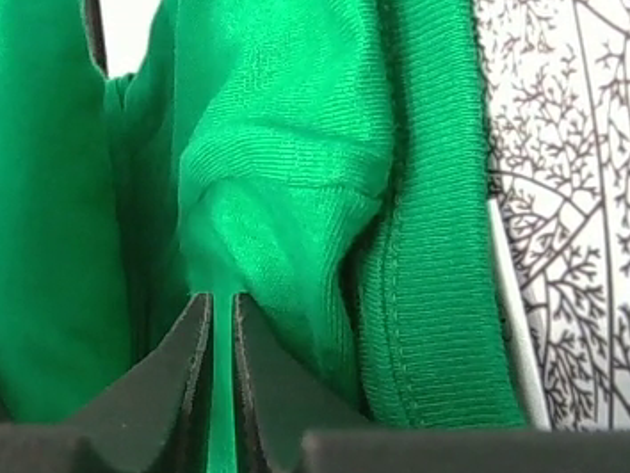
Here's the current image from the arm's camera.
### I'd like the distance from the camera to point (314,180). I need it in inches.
Approximately 4.1 in

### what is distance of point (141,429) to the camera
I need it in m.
Approximately 0.077 m

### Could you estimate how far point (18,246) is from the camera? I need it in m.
Approximately 0.163 m

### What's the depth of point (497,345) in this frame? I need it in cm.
Approximately 9.1 cm

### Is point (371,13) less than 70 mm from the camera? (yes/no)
No

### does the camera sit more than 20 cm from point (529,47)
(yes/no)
No

